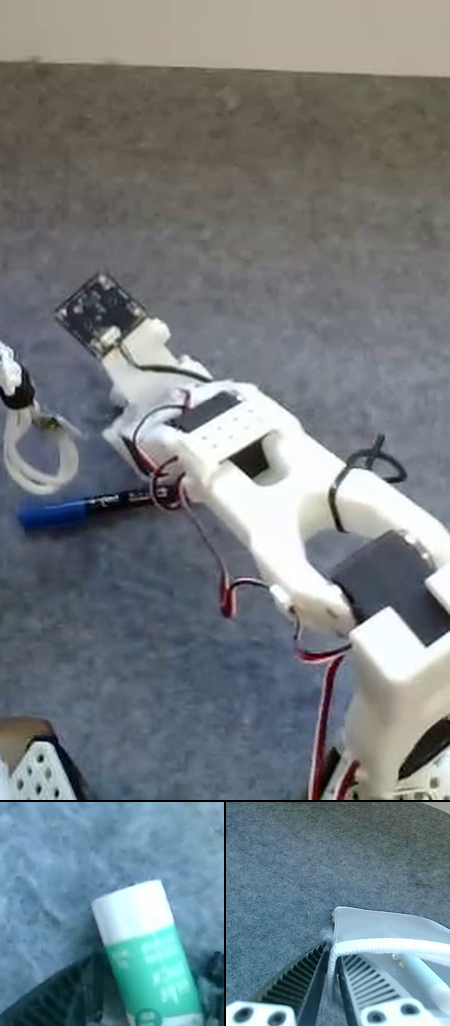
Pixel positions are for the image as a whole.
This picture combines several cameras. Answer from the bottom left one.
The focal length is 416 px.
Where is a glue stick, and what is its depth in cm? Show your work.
Location: (154, 990)
Endpoints: (126, 1012), (198, 988)
Size in the image = √((198 − 126)² + (1012 − 988)²) = 76 px
Actual size ≈ 2.1 cm
Depth = focal length × actual size ÷ size in the image = 416 × 2.1 ÷ 76 = 11.5 cm
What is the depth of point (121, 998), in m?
0.120
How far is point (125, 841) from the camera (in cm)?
12.5
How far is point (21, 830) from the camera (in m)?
0.122
